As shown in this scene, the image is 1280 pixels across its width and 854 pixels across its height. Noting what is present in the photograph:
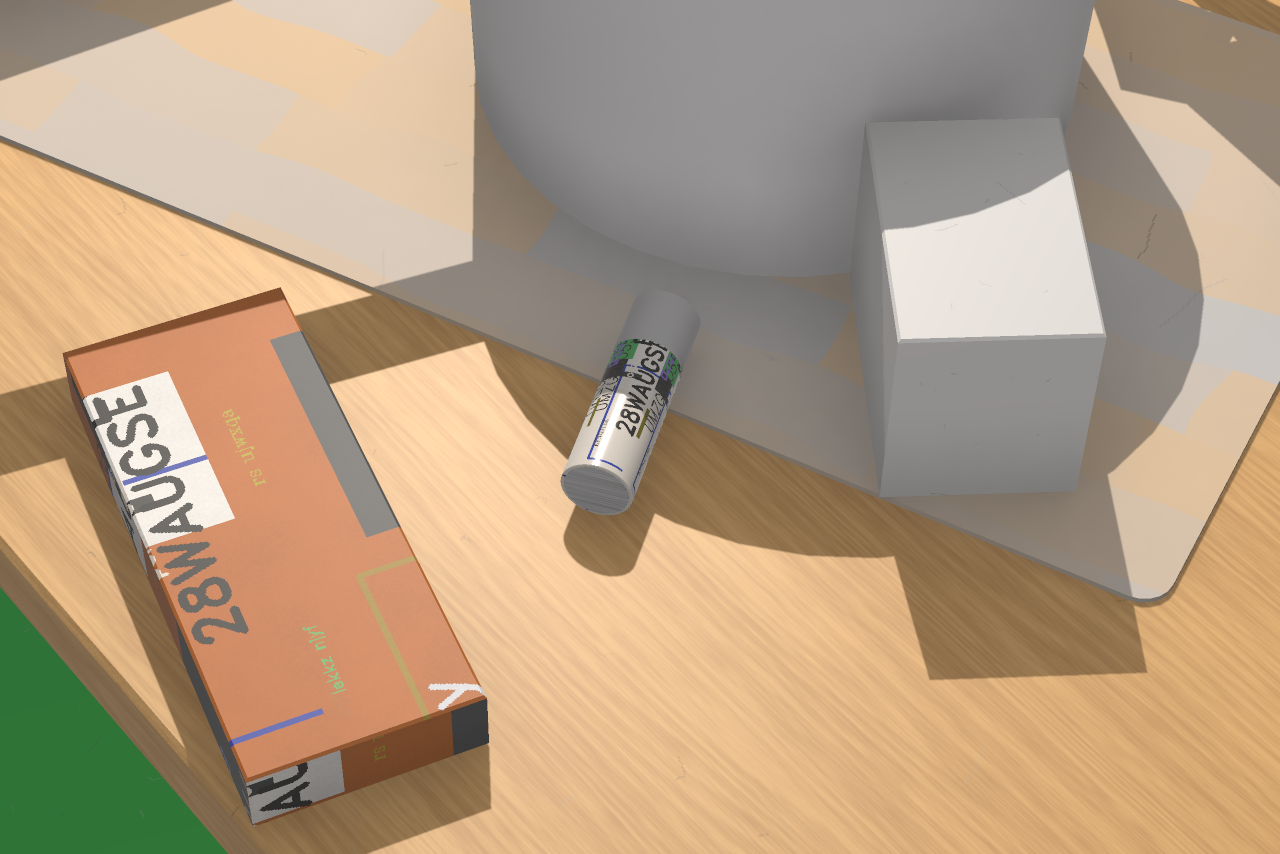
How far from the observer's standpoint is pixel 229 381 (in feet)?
2.689

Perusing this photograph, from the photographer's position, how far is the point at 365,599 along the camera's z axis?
2.525 feet

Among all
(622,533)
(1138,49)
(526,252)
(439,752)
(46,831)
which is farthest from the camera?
(46,831)

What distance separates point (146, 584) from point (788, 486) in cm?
18.2

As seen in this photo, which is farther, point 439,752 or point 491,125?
point 491,125

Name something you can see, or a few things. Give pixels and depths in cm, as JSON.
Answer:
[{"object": "box", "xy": [974, 307], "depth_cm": 77.9}]

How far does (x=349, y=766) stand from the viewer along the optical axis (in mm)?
746

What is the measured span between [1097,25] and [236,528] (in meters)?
0.348

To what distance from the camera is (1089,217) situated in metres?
0.895

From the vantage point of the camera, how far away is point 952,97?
2.738 ft

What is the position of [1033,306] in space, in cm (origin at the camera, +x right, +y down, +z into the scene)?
(10.6, -3.2, 78.0)

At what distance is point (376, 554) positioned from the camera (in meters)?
0.780

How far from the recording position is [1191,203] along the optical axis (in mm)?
900

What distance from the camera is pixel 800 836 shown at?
749 millimetres

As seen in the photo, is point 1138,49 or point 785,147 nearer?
point 785,147

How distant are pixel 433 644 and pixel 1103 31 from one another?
13.30 inches

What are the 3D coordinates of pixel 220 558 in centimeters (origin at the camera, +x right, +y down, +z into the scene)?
(-11.2, 3.5, 77.8)

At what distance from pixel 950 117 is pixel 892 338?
0.091 meters
